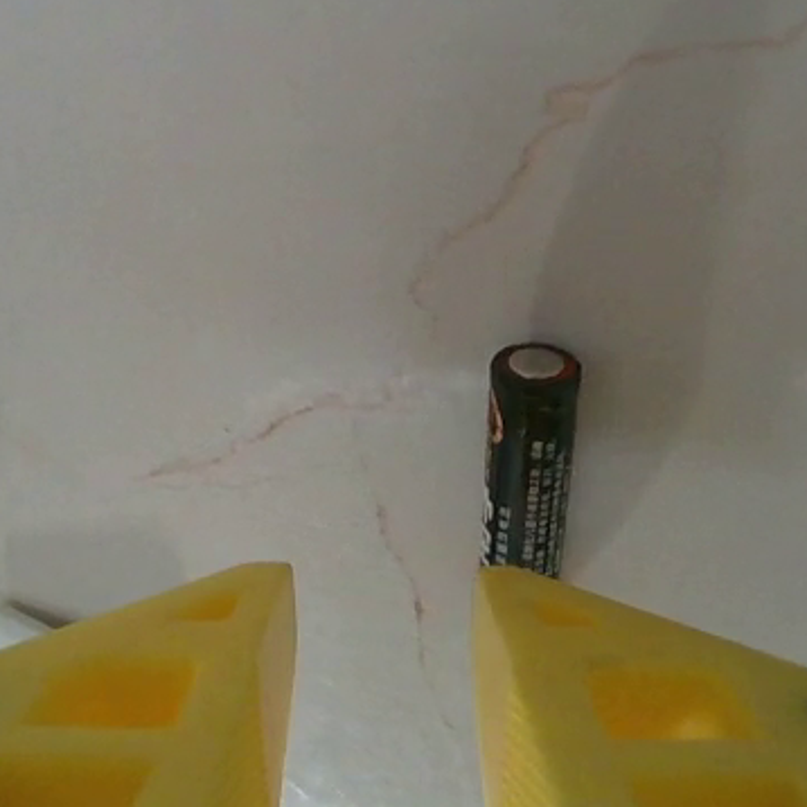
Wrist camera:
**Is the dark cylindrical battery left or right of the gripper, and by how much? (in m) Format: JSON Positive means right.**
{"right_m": 0.017}

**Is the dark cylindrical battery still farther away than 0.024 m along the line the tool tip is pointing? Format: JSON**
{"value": false}

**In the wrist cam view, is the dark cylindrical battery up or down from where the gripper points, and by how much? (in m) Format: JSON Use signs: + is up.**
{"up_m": 0.010}

